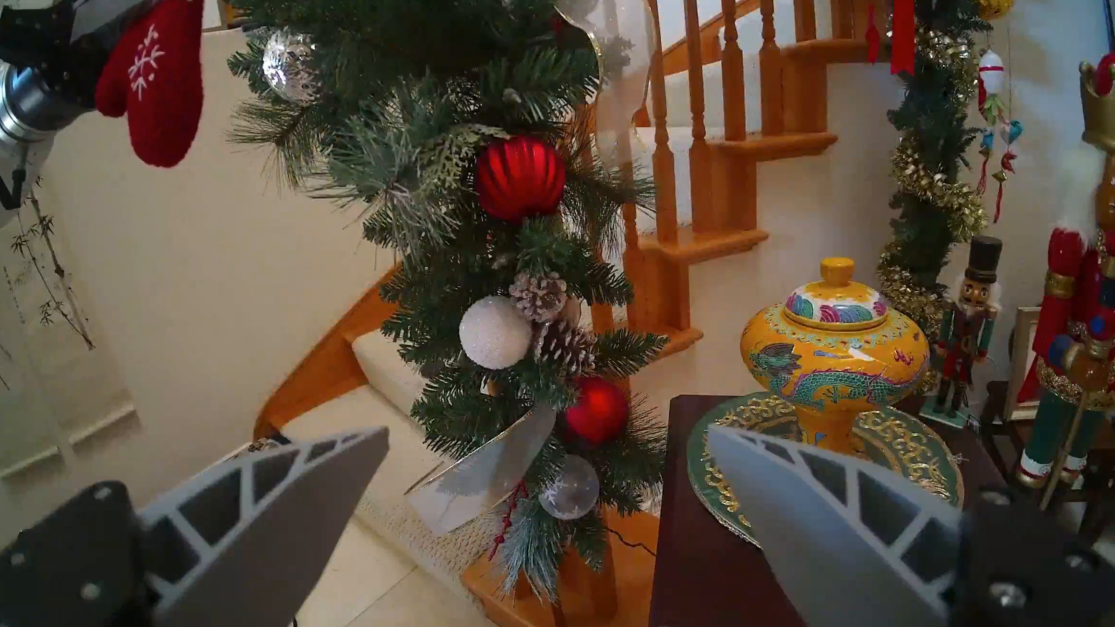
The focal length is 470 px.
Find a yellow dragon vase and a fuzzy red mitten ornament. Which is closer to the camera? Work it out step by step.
Yellow dragon vase: pixel (836, 352), depth ≈ 32.5 cm
Fuzzy red mitten ornament: pixel (153, 75), depth ≈ 18.6 cm
Comparison: 18.6 < 32.5
Closer to the camera: fuzzy red mitten ornament
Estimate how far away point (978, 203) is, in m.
0.720
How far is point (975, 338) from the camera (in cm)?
40.2
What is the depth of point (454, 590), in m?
1.042
